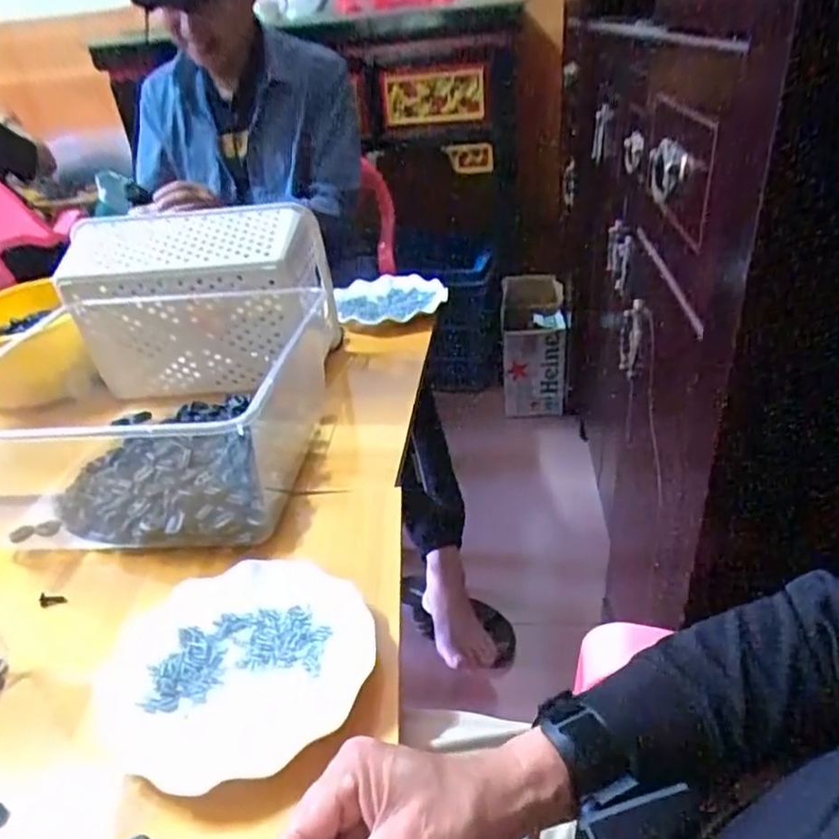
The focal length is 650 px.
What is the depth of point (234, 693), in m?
0.46
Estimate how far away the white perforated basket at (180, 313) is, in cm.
79.8
